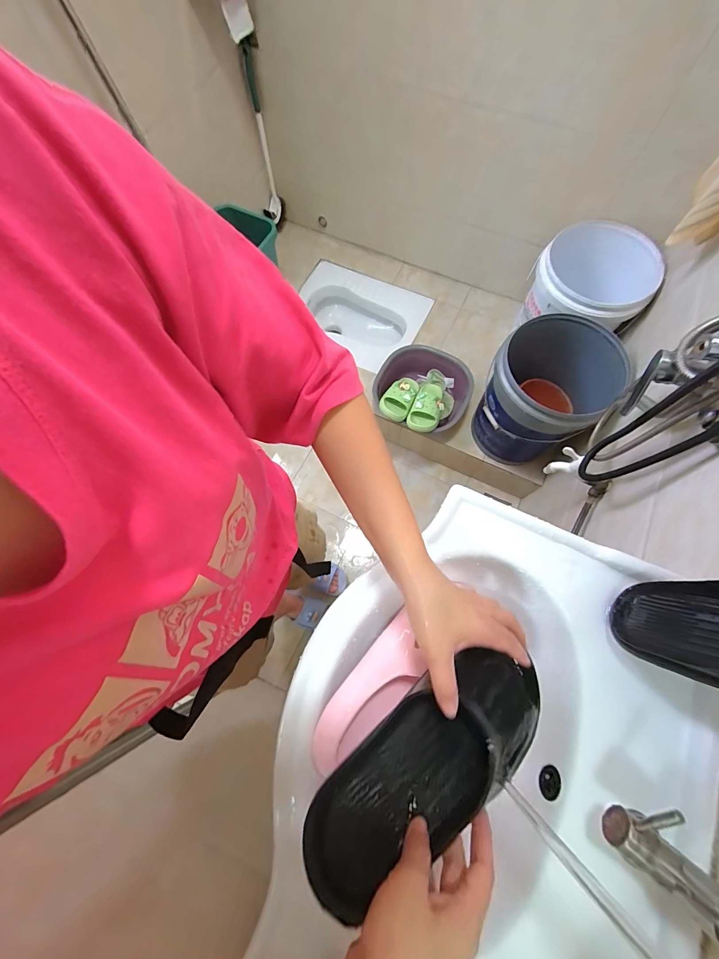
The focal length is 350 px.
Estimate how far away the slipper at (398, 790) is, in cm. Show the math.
Edge pixels: (531, 664), (313, 893)
Actual span across the view ≈ 25.5 cm
Span in pixels = √((531 − 313)² + (893 − 664)²) = 316 px
Distance = focal length × actual span / span in pixels = 350 × 25.5 / 316 = 28.2 cm
